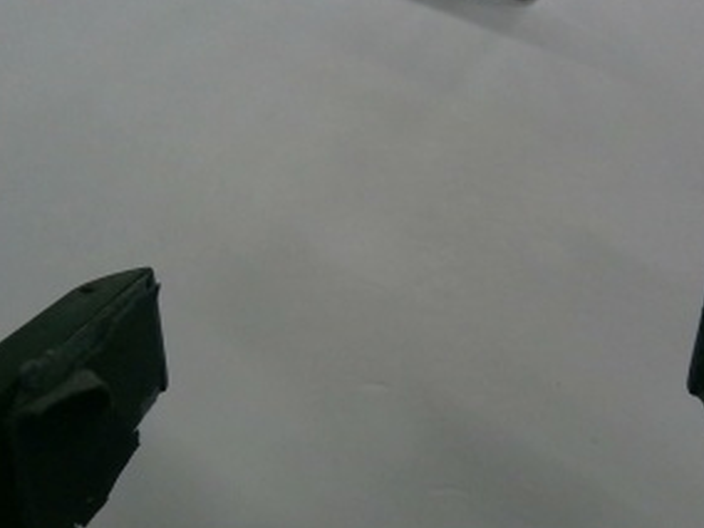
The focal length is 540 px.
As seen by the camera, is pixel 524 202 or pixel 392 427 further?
pixel 524 202

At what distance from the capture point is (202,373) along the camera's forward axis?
0.177 meters

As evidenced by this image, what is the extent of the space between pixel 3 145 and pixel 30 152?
0.050ft

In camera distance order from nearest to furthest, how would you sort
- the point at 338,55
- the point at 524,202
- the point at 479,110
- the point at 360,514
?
the point at 360,514
the point at 524,202
the point at 479,110
the point at 338,55

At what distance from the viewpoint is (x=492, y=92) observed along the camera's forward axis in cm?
21.3

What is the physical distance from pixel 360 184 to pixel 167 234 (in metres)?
0.074

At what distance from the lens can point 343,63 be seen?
23.0 cm

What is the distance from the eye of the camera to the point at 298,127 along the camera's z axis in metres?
0.217

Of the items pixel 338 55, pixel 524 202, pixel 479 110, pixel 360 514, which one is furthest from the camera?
pixel 338 55

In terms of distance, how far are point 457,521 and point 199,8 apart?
24.4 cm

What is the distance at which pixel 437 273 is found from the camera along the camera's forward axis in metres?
0.181

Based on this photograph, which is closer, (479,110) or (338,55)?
(479,110)

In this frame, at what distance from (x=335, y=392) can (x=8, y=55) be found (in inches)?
9.10

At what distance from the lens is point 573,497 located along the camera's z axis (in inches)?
5.75

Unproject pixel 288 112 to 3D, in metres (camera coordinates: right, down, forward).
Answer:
(-0.025, -0.062, 0.221)

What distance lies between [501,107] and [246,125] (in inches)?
4.04

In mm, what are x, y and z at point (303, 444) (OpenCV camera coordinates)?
(-14, 54, 162)

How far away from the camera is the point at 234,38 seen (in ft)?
0.804

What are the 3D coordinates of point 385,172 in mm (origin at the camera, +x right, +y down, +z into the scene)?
(13, -34, 202)

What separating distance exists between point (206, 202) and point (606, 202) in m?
0.146

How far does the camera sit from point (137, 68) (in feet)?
0.803

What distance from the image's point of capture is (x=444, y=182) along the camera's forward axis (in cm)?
19.7

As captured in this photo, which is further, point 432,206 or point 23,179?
point 23,179
